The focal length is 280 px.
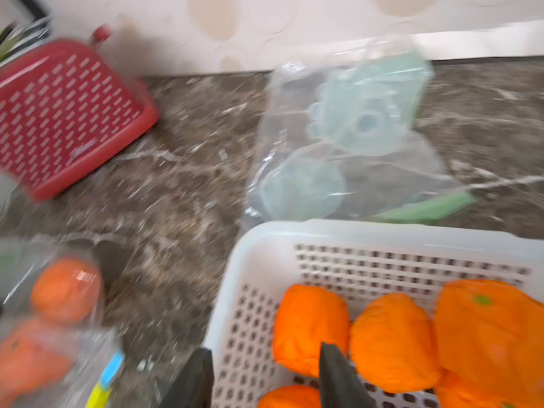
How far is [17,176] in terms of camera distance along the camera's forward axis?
0.48 metres

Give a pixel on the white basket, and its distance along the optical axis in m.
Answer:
(388, 233), 0.217 m

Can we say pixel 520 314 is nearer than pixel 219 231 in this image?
Yes

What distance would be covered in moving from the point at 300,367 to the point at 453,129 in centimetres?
33.0

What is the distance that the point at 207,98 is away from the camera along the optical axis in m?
0.56

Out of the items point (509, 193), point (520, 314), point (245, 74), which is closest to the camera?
point (520, 314)

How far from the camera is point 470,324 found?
0.594 feet

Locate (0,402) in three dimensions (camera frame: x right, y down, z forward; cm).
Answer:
(-29.9, 20.4, 30.8)

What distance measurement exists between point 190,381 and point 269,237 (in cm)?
17.5

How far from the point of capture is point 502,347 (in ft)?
0.55

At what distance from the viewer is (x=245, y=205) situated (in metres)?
0.40

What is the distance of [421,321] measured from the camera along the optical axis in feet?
0.71

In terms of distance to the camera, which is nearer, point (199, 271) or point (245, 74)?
point (199, 271)

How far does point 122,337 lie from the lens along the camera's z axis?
0.35 metres

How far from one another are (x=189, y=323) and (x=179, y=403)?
0.966ft

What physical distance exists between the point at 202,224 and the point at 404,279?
0.27 meters

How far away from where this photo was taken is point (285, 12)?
0.49 meters

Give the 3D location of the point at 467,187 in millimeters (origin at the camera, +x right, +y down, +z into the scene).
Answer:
(223, -18, 327)
